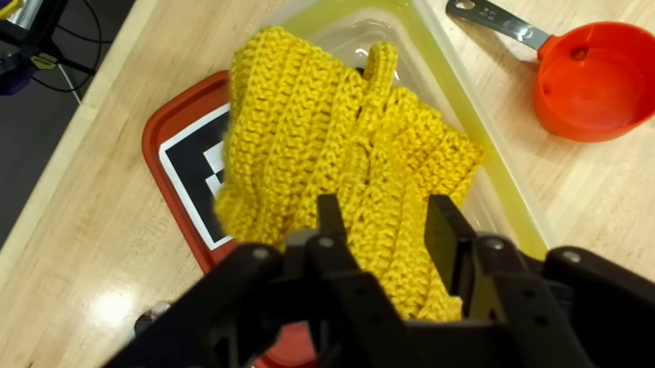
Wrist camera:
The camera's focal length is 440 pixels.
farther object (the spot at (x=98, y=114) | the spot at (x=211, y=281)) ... the spot at (x=98, y=114)
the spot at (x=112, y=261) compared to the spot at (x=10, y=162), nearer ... the spot at (x=112, y=261)
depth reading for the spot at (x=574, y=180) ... 32.6 centimeters
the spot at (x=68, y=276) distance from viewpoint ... 36.5 centimeters
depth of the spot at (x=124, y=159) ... 35.8 centimeters
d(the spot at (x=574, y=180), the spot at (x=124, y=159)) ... 34.6 centimeters
